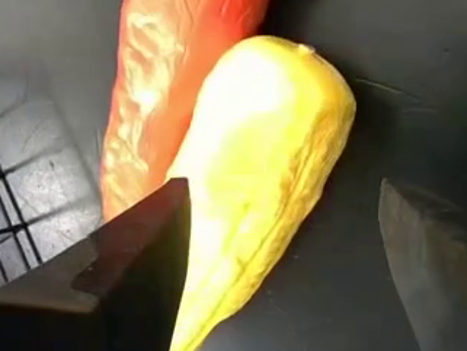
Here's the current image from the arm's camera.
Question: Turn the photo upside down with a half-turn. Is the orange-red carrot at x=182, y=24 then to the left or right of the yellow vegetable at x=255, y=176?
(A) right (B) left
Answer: A

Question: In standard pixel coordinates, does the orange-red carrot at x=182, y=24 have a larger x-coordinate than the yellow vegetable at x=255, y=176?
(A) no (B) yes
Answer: A

